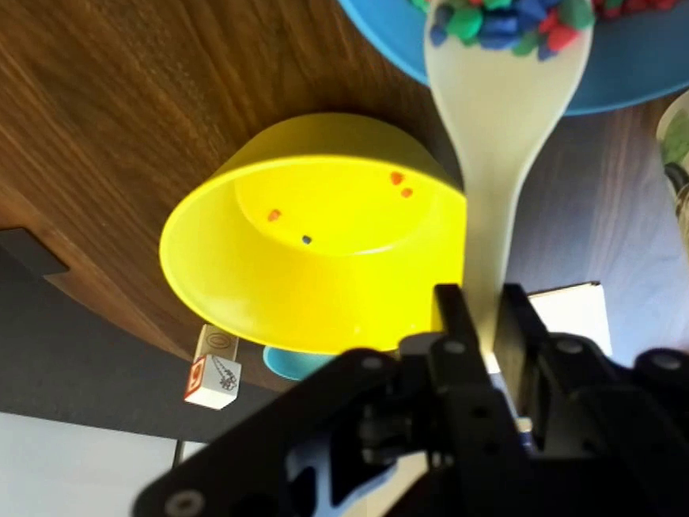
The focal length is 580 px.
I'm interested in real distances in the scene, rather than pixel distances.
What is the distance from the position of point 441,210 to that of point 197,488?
276 millimetres

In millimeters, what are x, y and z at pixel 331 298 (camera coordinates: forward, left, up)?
(385, 8, -26)

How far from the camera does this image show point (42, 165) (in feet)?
1.125

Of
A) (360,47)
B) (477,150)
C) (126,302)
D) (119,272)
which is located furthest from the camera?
(126,302)

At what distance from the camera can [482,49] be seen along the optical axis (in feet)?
0.454

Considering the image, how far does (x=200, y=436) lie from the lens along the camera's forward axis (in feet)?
5.328

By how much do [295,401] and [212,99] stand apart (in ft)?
0.745

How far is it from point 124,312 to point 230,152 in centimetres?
21.1

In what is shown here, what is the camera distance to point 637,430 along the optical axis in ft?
0.298

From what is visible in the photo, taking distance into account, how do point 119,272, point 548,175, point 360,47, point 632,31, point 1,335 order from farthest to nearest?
point 1,335
point 119,272
point 548,175
point 360,47
point 632,31

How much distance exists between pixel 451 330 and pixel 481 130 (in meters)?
0.051

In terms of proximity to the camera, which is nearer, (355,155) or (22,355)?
(355,155)

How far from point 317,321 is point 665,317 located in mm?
296

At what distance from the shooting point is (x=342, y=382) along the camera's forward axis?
113 mm

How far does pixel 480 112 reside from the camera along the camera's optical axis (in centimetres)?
14.4

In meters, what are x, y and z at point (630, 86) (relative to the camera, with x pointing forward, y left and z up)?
(0.209, -0.105, 0.063)

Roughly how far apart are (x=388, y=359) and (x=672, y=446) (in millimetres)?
55

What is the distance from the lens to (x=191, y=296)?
0.331 meters

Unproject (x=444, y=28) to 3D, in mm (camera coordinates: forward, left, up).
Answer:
(139, -24, 55)

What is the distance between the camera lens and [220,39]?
272 millimetres

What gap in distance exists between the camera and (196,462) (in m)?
0.093

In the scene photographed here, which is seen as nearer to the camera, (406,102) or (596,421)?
(596,421)

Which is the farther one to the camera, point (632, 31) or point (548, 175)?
point (548, 175)
